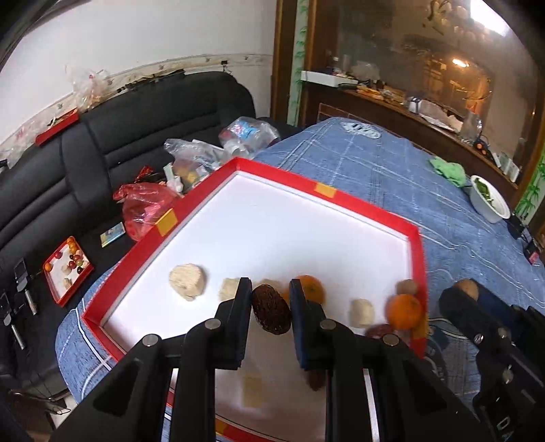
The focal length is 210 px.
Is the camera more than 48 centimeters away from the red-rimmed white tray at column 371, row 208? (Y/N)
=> N
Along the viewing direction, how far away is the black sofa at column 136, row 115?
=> Around 63.5 centimeters.
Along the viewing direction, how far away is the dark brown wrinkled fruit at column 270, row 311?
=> I'd estimate 10.2 centimeters.
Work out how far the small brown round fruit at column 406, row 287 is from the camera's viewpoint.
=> 16.1 centimeters or so.
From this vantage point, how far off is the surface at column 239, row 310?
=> Looks like 9.0 centimeters.
